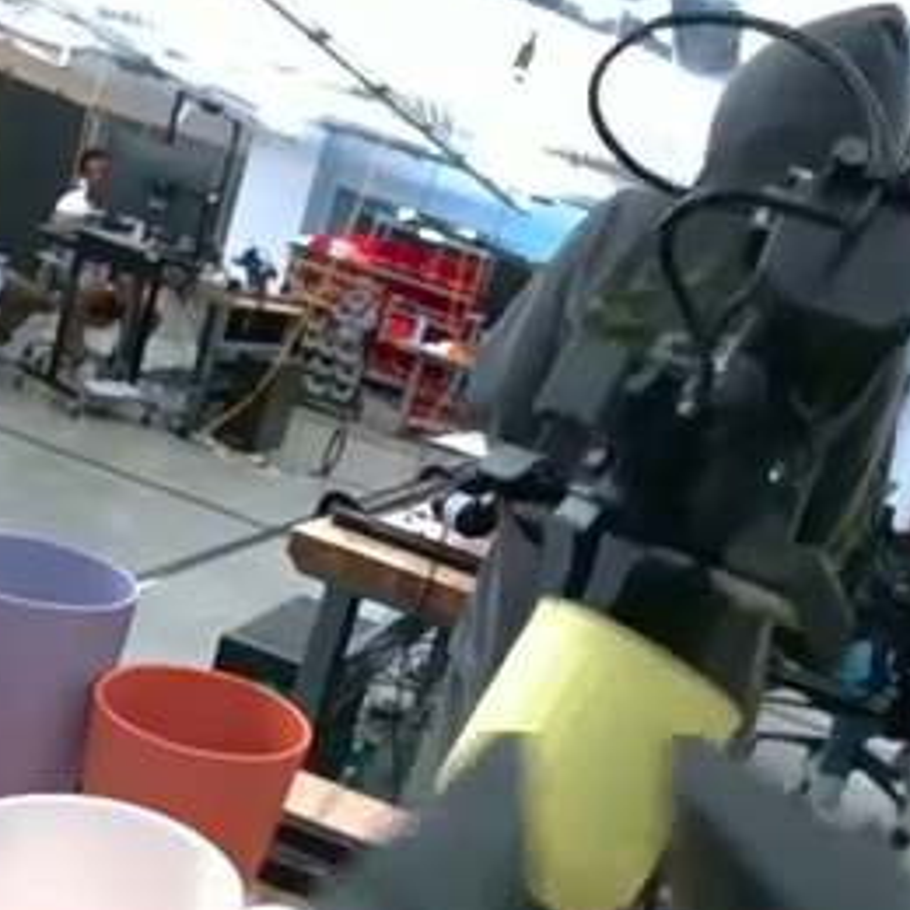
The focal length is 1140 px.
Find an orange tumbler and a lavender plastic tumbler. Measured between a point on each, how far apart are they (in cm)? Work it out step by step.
Orange tumbler: pixel (159, 757), depth: about 38.3 cm
Lavender plastic tumbler: pixel (50, 631), depth: about 39.2 cm
Offset across the image: about 5.9 cm
Depth offset = 39.2 - 38.3 = 0.9 cm
Distance = sqrt(offset across the image^2 + depth offset^2) = sqrt(5.9^2 + 0.9^2) = 6.0 cm
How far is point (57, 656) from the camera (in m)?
0.396
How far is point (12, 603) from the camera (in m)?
0.385
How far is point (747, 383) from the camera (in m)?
0.362
